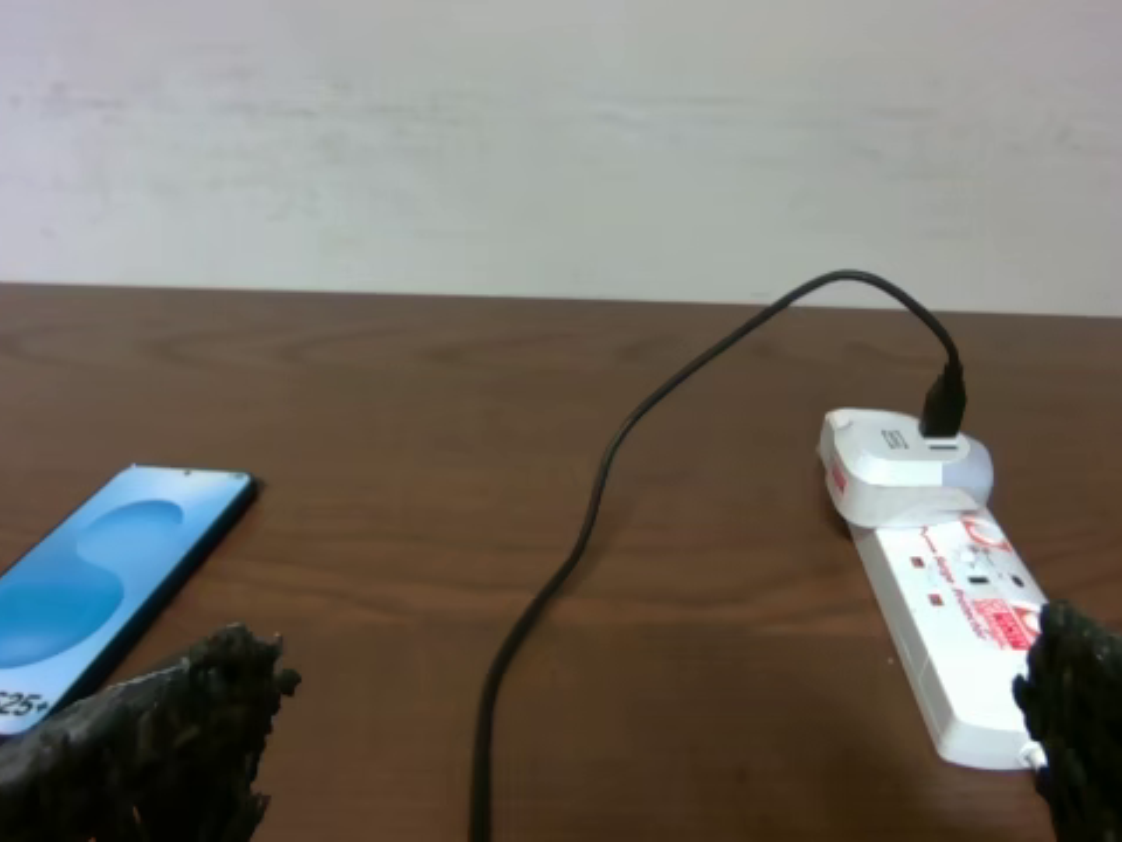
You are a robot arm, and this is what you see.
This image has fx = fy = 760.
**Question:** What width must the gripper clear to close on the socket near (954, 602)?
a: 6.2cm
b: 2.9cm
**Answer:** a

**Question:** What depth would a depth sensor at the camera report for the socket near (954, 602)?
a: 30.7cm
b: 16.1cm
c: 58.6cm
**Answer:** a

